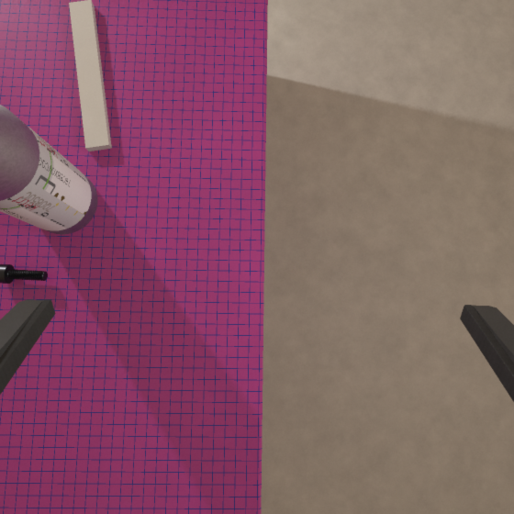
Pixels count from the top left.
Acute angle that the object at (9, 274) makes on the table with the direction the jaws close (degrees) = 2
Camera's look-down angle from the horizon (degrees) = 82
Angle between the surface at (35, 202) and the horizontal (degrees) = 90
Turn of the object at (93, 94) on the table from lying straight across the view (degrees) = 81
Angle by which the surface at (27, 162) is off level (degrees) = 90
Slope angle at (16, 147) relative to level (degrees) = 67
